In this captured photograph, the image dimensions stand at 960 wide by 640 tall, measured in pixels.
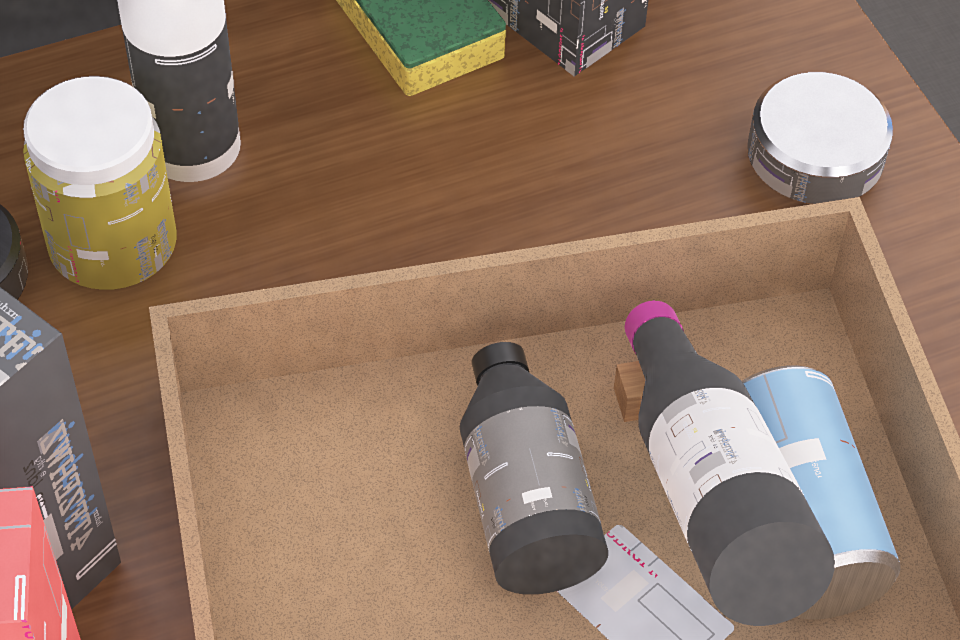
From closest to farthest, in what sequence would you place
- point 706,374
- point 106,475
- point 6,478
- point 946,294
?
point 6,478
point 706,374
point 106,475
point 946,294

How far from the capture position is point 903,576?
106.2cm

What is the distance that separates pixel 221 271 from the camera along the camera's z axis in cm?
117.7

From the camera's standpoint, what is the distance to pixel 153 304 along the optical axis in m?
1.162

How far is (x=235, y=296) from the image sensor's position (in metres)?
1.073

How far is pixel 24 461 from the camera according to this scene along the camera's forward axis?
3.033ft

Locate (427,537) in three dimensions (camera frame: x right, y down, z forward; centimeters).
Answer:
(-2.8, 11.7, 107.1)

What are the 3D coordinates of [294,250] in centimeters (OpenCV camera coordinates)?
(-11.1, -4.1, 118.7)

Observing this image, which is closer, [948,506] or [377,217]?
[948,506]

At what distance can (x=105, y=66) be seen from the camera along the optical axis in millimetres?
1271

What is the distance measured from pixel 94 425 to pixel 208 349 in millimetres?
80

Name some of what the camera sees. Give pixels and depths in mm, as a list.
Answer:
- jar [99, 182]: 1088 mm
- can [819, 137]: 1201 mm

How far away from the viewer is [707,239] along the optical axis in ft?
3.641

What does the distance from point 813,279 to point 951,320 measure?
85mm

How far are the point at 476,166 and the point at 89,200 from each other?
253mm

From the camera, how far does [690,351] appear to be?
3.477 ft

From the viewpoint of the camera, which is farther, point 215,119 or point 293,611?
point 215,119

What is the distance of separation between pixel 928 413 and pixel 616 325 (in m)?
0.197
